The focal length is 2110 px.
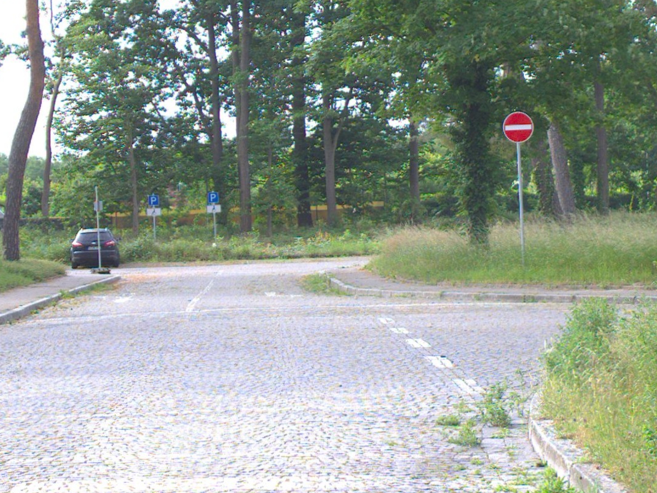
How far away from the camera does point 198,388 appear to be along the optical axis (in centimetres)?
1848

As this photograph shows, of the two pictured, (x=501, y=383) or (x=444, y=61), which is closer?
(x=501, y=383)

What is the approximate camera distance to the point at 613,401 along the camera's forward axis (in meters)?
13.4

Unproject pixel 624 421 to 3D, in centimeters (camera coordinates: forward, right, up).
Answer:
(1193, 168, -98)

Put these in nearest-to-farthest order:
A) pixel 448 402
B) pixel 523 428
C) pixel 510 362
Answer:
pixel 523 428 < pixel 448 402 < pixel 510 362

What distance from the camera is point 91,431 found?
15.3 meters

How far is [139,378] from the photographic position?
20.0 metres

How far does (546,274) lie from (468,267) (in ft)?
13.6

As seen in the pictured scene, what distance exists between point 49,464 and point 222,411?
3448 millimetres

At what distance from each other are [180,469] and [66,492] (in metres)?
1.11

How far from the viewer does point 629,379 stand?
1323 cm

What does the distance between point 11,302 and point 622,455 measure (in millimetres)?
30135

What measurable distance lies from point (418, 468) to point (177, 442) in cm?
211

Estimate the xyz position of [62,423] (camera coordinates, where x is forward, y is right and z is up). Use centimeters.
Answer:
(1584, -200, -133)

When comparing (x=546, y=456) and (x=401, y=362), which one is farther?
(x=401, y=362)

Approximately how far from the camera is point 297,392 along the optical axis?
1800cm

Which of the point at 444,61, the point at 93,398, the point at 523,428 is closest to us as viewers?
the point at 523,428

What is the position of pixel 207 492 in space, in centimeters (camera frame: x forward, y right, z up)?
(1173, -67, -136)

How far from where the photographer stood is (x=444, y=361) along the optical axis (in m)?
21.4

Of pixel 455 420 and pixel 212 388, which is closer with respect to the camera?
pixel 455 420

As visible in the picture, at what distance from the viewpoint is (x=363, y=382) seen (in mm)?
18858

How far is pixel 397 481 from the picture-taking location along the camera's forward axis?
12.2m

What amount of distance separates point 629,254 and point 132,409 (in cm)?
2281
